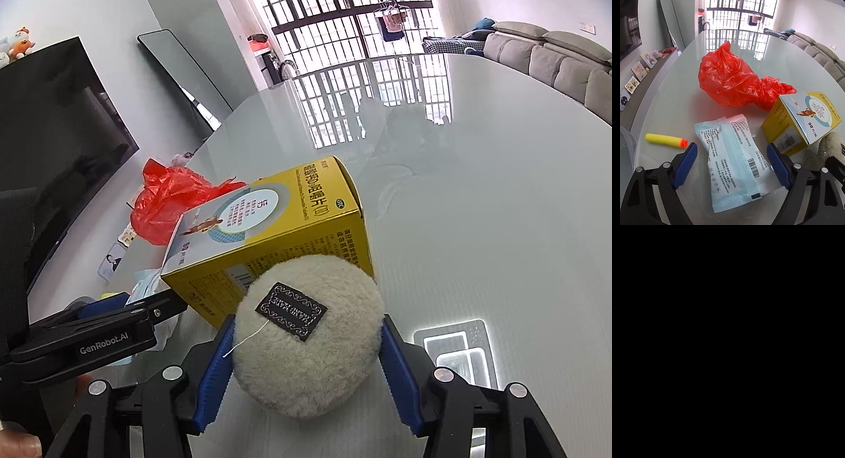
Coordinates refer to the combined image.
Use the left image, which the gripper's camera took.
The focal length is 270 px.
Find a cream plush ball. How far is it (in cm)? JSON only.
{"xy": [307, 337], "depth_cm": 9.4}
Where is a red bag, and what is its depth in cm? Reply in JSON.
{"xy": [171, 206], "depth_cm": 21.1}
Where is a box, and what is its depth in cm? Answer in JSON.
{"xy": [272, 241], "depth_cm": 12.4}
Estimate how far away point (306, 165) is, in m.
0.158
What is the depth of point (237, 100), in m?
1.892
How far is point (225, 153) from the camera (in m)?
0.435
